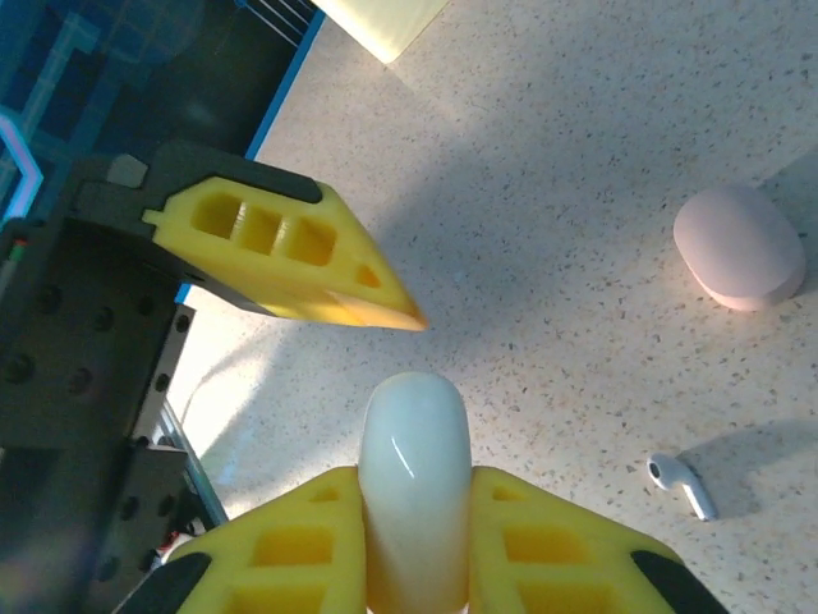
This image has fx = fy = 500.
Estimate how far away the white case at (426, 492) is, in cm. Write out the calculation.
Physical span ~ 1.7 cm
Opposite edges: (362, 492), (469, 492)
Span in pixels = 469 - 362 = 107 px
Distance from the camera = focal length * physical span / span in pixels = 500 * 1.7 / 107 = 7.9 cm
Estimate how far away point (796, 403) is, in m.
0.203
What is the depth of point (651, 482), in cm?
22.9
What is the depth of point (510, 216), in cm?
34.0
